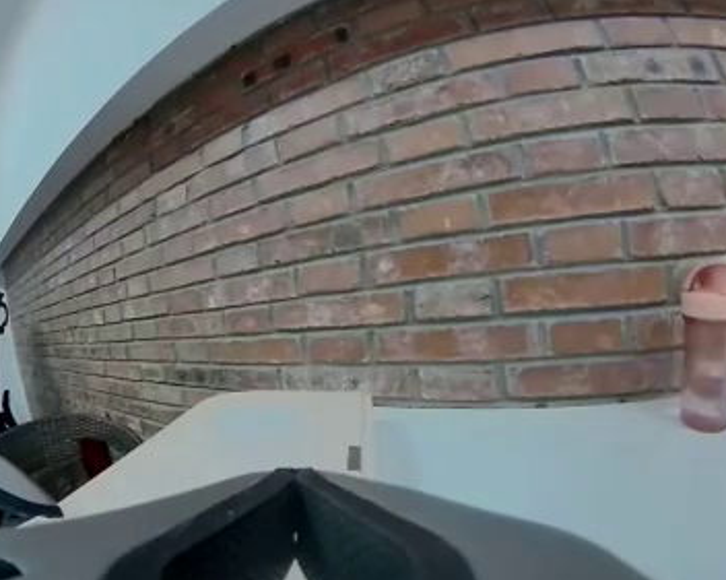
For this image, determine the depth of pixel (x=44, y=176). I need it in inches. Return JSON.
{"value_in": 23.7}
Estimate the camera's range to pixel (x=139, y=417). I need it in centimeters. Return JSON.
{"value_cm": 70.6}
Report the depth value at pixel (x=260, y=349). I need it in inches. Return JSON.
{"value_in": 21.5}
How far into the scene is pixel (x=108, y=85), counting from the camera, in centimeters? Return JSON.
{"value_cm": 46.8}
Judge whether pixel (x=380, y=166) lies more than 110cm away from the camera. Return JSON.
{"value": false}
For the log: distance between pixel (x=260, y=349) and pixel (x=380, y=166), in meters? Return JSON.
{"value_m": 0.378}
